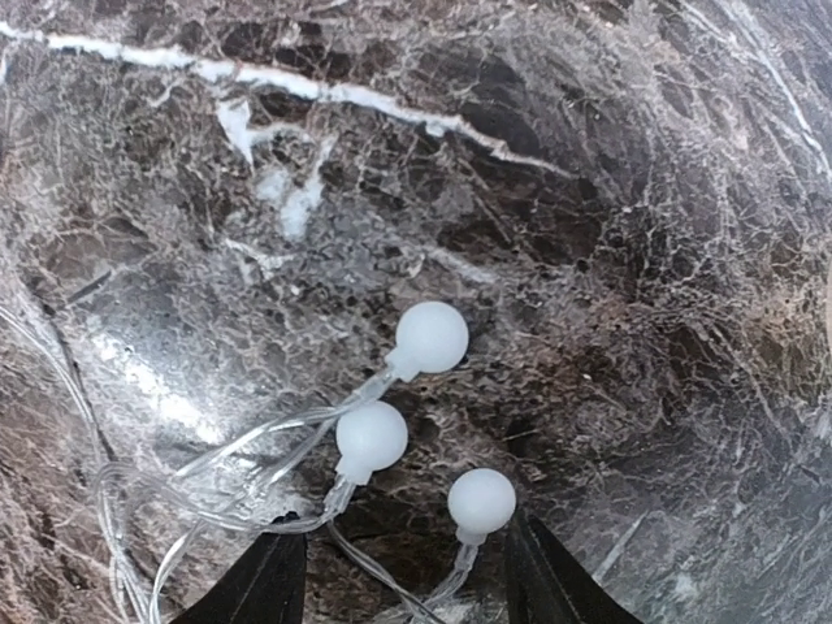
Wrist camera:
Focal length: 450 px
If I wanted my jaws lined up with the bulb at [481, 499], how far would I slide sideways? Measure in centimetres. right: 1.9 centimetres
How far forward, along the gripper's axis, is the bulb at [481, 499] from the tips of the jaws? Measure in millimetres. 10 millimetres
